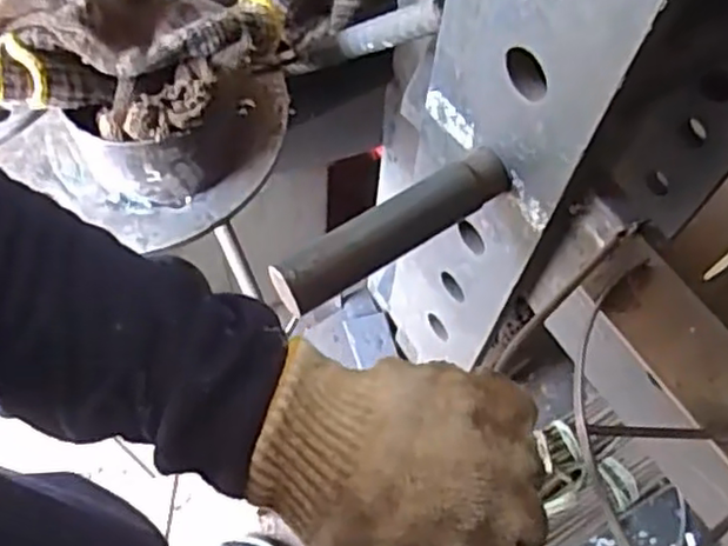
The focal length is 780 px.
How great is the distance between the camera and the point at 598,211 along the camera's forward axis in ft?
1.511

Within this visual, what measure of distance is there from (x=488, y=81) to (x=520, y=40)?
4.8cm

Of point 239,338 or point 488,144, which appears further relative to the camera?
point 488,144

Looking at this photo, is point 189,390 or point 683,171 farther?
point 683,171

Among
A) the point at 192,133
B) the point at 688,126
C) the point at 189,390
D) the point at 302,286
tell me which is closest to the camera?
the point at 189,390

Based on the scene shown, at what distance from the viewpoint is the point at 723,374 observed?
398 mm

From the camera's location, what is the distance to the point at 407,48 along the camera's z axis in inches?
27.25

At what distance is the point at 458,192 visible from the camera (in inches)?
18.39

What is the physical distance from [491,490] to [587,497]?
626 mm

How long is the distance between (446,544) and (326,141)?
1.625 ft

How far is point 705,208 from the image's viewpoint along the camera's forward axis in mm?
798

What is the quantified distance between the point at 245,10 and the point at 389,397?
328mm

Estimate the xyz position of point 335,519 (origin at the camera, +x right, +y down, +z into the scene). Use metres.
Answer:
(-0.011, 0.096, 0.311)

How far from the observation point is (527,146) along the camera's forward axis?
0.449m

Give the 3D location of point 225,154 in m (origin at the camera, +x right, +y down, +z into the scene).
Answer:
(-0.097, -0.083, 0.548)

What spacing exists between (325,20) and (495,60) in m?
0.266

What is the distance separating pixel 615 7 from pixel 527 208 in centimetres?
17.0

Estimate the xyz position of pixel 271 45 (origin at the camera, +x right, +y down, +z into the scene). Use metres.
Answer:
(-0.066, -0.163, 0.552)

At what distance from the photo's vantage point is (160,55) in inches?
19.58

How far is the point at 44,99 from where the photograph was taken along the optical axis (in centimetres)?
48.4

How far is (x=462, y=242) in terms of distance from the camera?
59.3 cm

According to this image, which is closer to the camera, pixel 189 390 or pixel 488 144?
pixel 189 390

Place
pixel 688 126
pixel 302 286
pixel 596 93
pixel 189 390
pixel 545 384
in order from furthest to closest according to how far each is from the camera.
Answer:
pixel 545 384 → pixel 688 126 → pixel 302 286 → pixel 596 93 → pixel 189 390
